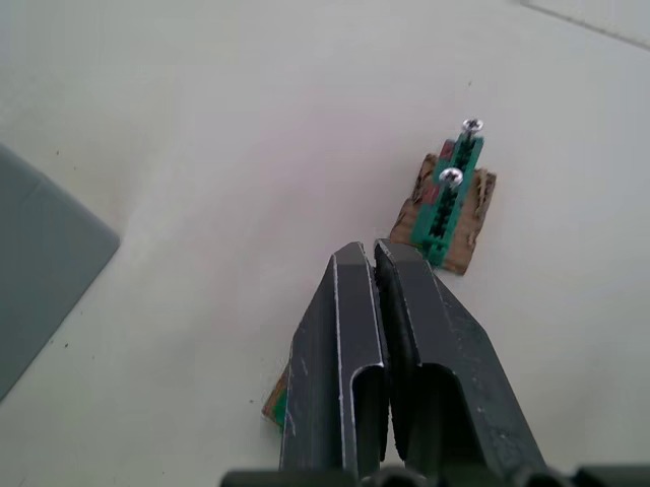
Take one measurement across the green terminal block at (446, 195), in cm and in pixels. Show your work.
Actual size ~ 1.1 cm
Endpoints: (429, 190), (462, 201)
Apparent size = sqrt((462 - 429)**2 + (201 - 190)**2) = 35 px
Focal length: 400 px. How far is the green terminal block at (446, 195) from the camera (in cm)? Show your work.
Depth = focal length * actual size / apparent size = 400 * 1.1 / 35 = 12.6 cm
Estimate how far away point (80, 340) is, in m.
0.135
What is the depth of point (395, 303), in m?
0.070
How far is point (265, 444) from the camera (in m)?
0.114
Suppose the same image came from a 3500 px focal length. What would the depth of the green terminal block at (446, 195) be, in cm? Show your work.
Depth = focal length * actual size / apparent size = 3500 * 1.1 / 35 = 110.0 cm
